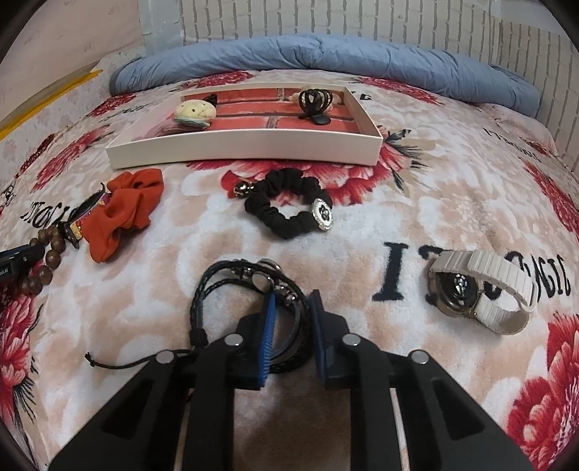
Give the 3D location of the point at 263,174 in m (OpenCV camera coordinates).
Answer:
(-0.024, -0.057, 0.209)

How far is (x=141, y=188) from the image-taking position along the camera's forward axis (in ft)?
0.54

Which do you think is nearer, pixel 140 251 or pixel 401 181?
pixel 140 251

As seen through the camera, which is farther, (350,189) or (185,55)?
(185,55)

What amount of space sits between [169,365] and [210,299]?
0.210 ft

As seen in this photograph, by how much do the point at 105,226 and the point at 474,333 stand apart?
0.26 m

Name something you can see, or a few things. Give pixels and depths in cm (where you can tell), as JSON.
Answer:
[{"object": "cream shell-shaped clip", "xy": [195, 112], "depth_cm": 25.2}, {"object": "black braided cord bracelet", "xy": [231, 290]}]

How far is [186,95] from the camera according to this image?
0.36 meters

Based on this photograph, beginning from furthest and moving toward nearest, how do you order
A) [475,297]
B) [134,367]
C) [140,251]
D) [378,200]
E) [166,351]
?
[378,200] → [140,251] → [475,297] → [134,367] → [166,351]

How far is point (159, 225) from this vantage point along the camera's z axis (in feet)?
0.55

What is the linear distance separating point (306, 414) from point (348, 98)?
1.360ft

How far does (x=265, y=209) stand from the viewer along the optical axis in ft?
0.52

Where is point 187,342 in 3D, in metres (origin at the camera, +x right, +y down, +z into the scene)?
(-0.056, 0.058, 0.105)

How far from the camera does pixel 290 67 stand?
654 millimetres

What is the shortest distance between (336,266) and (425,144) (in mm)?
256

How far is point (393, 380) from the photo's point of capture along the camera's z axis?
6.2 centimetres

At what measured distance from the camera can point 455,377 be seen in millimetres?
83

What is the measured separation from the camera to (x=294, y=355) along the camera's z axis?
100mm
